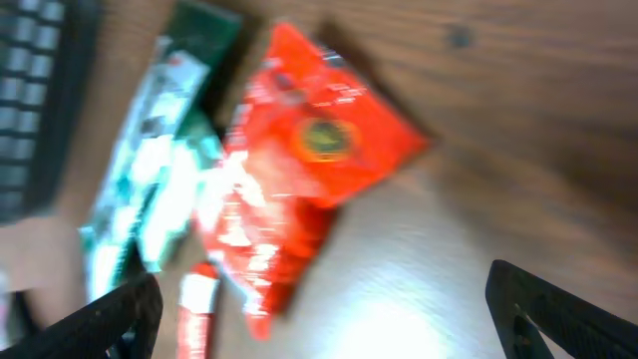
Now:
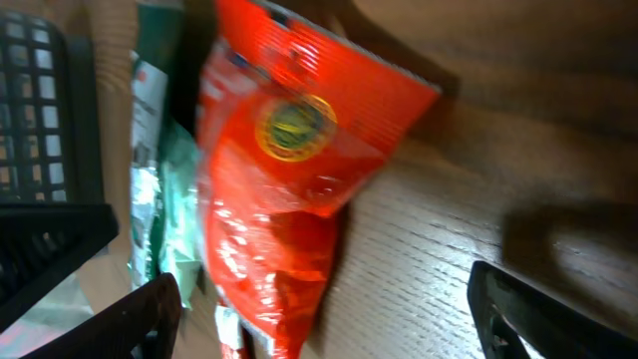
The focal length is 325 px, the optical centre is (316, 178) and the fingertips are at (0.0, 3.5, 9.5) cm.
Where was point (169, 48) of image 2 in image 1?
[219, 50]
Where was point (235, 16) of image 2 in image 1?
[293, 49]
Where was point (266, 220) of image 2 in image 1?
[287, 200]
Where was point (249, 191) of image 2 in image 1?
[280, 176]
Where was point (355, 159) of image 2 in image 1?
[365, 171]
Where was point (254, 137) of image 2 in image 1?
[294, 138]
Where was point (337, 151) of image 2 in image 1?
[354, 162]
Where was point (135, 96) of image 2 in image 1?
[164, 76]
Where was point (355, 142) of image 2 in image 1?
[369, 159]
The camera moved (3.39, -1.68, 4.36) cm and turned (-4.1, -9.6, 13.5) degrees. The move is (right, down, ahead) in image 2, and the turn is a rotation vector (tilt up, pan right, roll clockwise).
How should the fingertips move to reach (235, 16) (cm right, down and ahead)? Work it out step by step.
Match in image 1: (293, 49)
Lens distortion: small
With the camera's turn undone = (293, 49) rotated by (4.1, 9.6, -13.5) degrees = (314, 25)
Disparity in x = 314 - 235 = 79 px
Pixels from centre = 314 - 316 = -2 px
Depth = (focal length × move right - pixels from centre × move ahead) / disparity = (325 × 3.39 - (-2) × 4.36) / 79 = (1101.75 - (-8.72)) / 79 = 1110.47 / 79 = 14.1 cm
Right of the camera = (x - centre x) × depth / focal length = (235 - 316) × 14.1 / 325 = -3.5 cm
Down from the camera = (y - centre y) × depth / focal length = (16 - 178) × 14.1 / 325 = -7.0 cm
Offset = (right, down, depth) - fingertips = (-3.5, -7.0, 14.1) - (0.0, 3.5, 9.5) = (-3.5, -10.5, 4.6) cm
Between the fingers? no
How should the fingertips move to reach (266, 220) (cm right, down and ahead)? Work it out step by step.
Match in image 1: (287, 200)
Lens distortion: small
With the camera's turn undone = (287, 200) rotated by (4.1, 9.6, -13.5) degrees = (344, 177)
Disparity in x = 344 - 266 = 78 px
Pixels from centre = 344 - 316 = 28 px
Depth = (focal length × move right - pixels from centre × move ahead) / disparity = (325 × 3.39 - 28 × 4.36) / 78 = (1101.75 - 122.08) / 78 = 979.67 / 78 = 12.6 cm
Right of the camera = (x - centre x) × depth / focal length = (266 - 316) × 12.6 / 325 = -1.9 cm
Down from the camera = (y - centre y) × depth / focal length = (220 - 178) × 12.6 / 325 = 1.6 cm
Offset = (right, down, depth) - fingertips = (-1.9, 1.6, 12.6) - (0.0, 3.5, 9.5) = (-1.9, -1.9, 3.1) cm
Between the fingers? no
